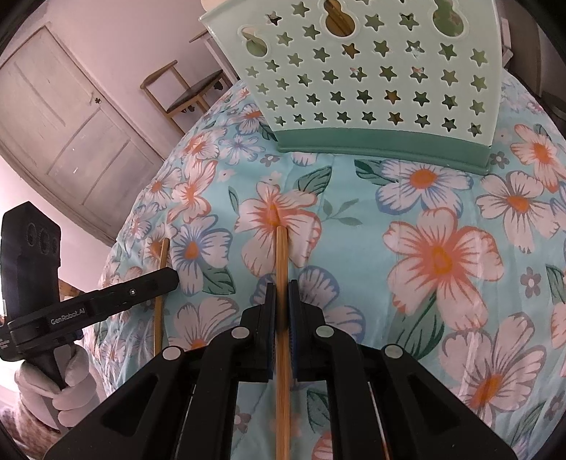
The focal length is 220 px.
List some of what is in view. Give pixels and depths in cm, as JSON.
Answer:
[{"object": "mint-green holder", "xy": [373, 75], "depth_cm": 9.9}]

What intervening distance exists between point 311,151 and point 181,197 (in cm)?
13.5

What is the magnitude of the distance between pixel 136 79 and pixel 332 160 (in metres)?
1.701

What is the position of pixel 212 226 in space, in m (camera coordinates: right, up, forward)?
(-0.055, 0.003, 0.167)

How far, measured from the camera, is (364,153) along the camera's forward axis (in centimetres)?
14.7

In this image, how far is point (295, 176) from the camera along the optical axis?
0.532ft

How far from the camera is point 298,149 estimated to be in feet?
0.592

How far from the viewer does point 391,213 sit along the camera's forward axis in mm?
114

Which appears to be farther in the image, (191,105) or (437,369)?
(191,105)

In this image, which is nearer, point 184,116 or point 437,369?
point 437,369

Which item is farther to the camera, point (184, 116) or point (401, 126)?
point (184, 116)

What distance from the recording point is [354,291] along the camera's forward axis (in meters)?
0.102

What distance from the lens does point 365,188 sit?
131mm

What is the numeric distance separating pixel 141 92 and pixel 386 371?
1.780m

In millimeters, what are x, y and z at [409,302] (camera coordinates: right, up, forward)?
(59, -33, 88)

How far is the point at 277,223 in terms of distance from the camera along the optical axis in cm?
13.8

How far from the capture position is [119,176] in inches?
52.76

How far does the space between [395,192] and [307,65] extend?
0.315ft
